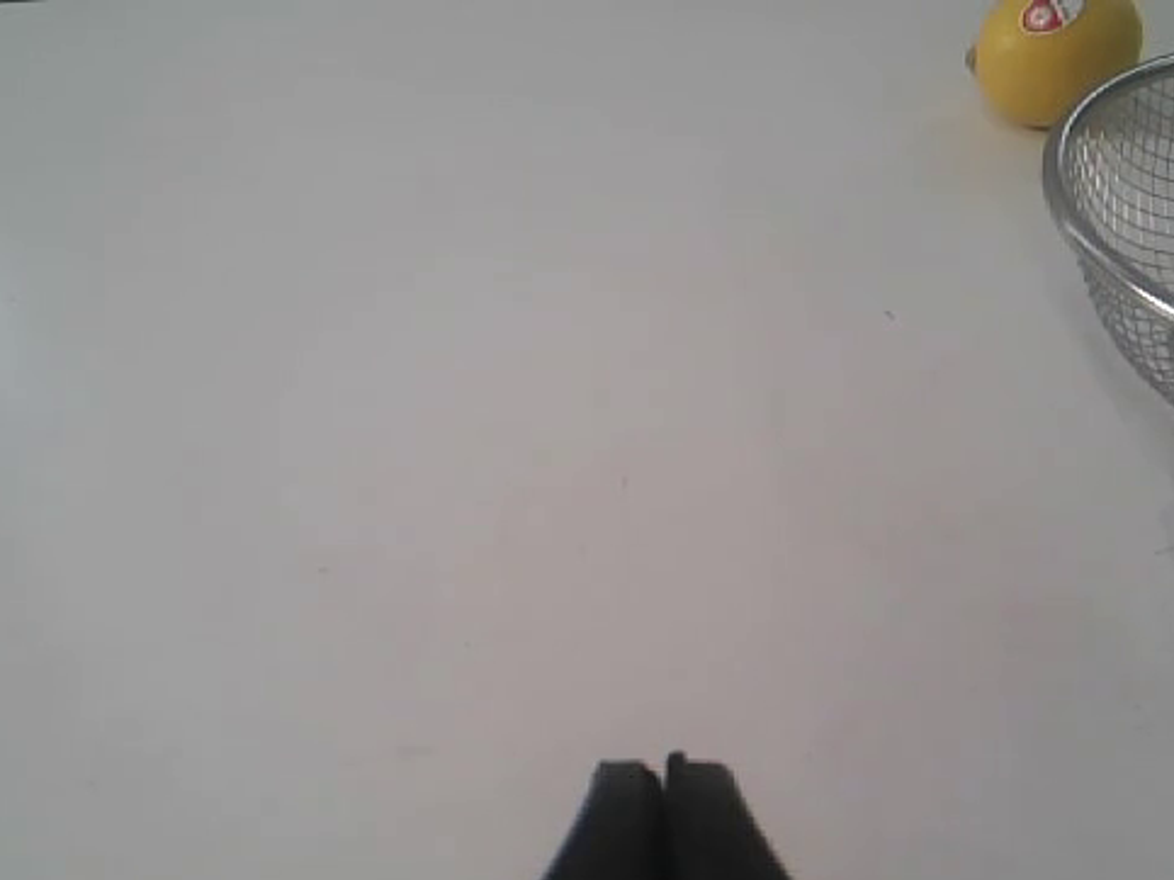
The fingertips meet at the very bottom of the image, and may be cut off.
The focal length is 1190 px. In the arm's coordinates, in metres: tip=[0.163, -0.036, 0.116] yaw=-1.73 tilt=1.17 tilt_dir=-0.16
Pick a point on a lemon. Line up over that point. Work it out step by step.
Lemon: at (1041, 54)
Spot straight below the gripper: below the picture
Gap right in the picture: about 0.148 m
Gap up in the picture: about 0.391 m
Picture right, in the arm's axes = (cos(yaw), sin(yaw)) = (cos(-1.73), sin(-1.73)) = (-0.159, -0.987)
Picture up, in the arm's axes = (-sin(yaw), cos(yaw)) = (0.987, -0.159)
Move = gap right * picture right + gap up * picture up = 0.148 * (-0.159, -0.987) + 0.391 * (0.987, -0.159) = (0.362, -0.208) m
Goal = tip + move = (0.163, -0.036) + (0.362, -0.208) = (0.525, -0.244) m
Distance to move = sqrt(0.362^2 + (-0.208)^2) = 0.418 m
Lined up before moving (within 0.02 m)? 0.418 >= 0.02, so no
